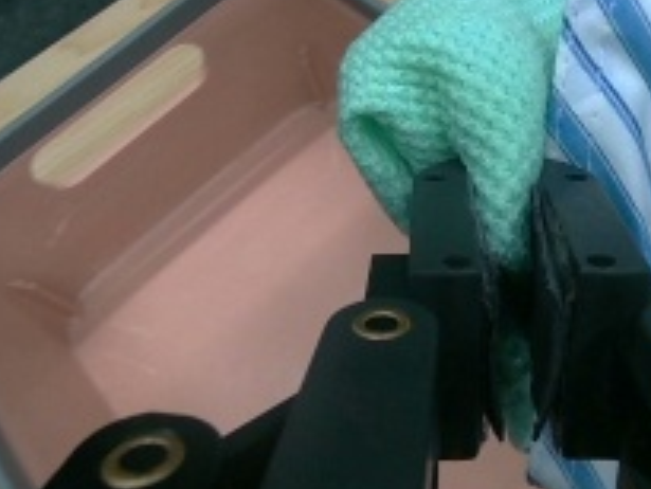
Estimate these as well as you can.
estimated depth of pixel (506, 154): 0.097 m
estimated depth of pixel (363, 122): 0.117 m
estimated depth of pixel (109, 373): 0.323 m
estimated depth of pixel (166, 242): 0.343 m
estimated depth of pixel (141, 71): 0.311 m
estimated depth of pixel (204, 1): 0.292 m
